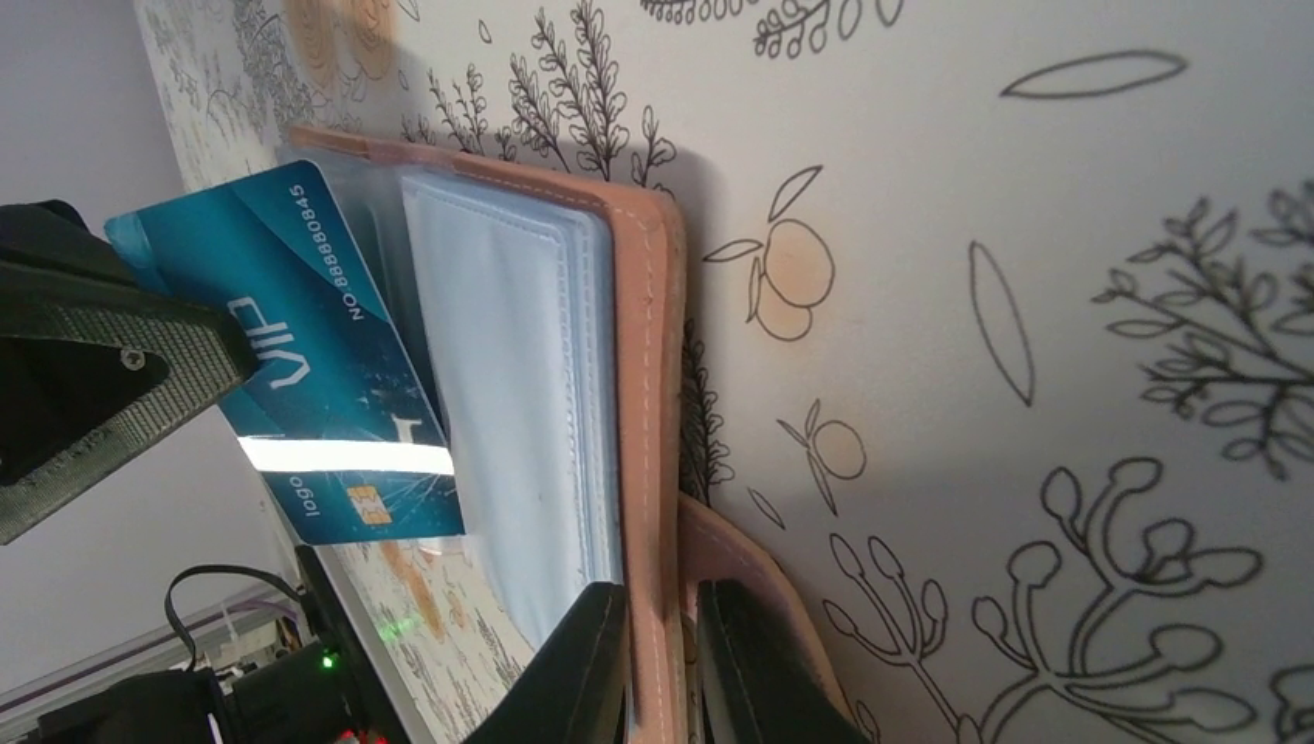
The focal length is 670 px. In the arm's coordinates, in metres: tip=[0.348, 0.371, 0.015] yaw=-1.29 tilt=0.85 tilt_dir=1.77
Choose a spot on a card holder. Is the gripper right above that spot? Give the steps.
Card holder: pixel (513, 251)
Going straight down, the gripper lands at: (678, 611)
Gap right in the picture ≈ -0.030 m
Gap up in the picture ≈ 0.048 m
Picture right, in the arm's axes = (cos(yaw), sin(yaw)) = (cos(-1.29), sin(-1.29)) = (0.277, -0.961)
Picture up, in the arm's axes = (-sin(yaw), cos(yaw)) = (0.961, 0.277)
Move = gap right × picture right + gap up × picture up = -0.030 × (0.277, -0.961) + 0.048 × (0.961, 0.277) = (0.038, 0.042) m
Target = tip + move = (0.348, 0.371) + (0.038, 0.042) = (0.386, 0.413) m
Distance to move = √(0.038² + 0.042²) = 0.057 m
Lined up (within 0.02 m)? 0.057 ≥ 0.02, so no
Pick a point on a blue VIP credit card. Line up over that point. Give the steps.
Blue VIP credit card: pixel (244, 247)
Going straight down, the gripper lands at: (678, 611)
Gap right in the picture ≈ -0.098 m
Gap up in the picture ≈ 0.044 m
Picture right, in the arm's axes = (cos(yaw), sin(yaw)) = (cos(-1.29), sin(-1.29)) = (0.277, -0.961)
Picture up, in the arm's axes = (-sin(yaw), cos(yaw)) = (0.961, 0.277)
Move = gap right × picture right + gap up × picture up = -0.098 × (0.277, -0.961) + 0.044 × (0.961, 0.277) = (0.015, 0.106) m
Target = tip + move = (0.348, 0.371) + (0.015, 0.106) = (0.363, 0.477) m
Distance to move = √(0.015² + 0.106²) = 0.107 m
Lined up already (within 0.02 m)? 0.107 ≥ 0.02, so no
